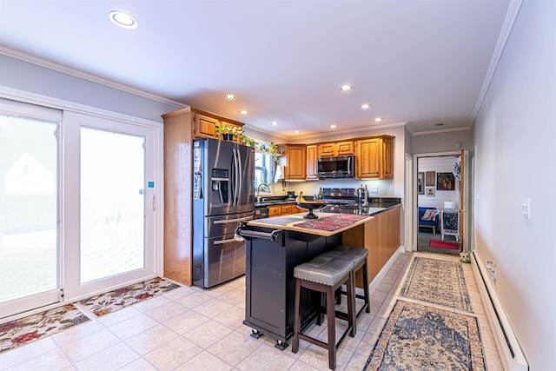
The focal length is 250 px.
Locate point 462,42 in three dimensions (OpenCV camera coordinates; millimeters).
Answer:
(1584, -1230, 2109)

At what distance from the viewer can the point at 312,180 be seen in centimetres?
590

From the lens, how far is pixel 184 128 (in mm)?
3252

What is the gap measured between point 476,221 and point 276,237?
149 inches

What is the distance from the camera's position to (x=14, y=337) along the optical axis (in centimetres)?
206

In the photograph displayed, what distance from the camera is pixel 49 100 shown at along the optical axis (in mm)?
2506

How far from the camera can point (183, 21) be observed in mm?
1857

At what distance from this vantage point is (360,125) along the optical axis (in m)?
4.94

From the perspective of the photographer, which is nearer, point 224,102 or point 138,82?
point 138,82

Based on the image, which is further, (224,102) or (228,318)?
(224,102)

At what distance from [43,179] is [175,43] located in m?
1.99

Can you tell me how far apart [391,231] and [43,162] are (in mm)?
4687

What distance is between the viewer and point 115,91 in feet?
9.89

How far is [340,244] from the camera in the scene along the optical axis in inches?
113

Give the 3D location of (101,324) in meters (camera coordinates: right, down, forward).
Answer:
(-1.64, 1.29, 2.28)

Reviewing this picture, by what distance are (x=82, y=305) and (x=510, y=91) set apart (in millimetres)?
4480

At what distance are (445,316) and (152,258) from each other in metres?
3.56

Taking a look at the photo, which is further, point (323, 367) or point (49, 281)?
point (49, 281)

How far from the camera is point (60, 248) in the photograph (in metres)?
2.64

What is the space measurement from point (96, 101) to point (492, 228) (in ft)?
15.1

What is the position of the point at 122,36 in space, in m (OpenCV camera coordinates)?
(-1.30, -1.24, 2.06)

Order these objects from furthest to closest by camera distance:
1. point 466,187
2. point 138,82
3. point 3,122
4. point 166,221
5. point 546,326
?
point 466,187
point 166,221
point 138,82
point 3,122
point 546,326

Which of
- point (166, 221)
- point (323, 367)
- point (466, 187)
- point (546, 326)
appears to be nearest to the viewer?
point (546, 326)
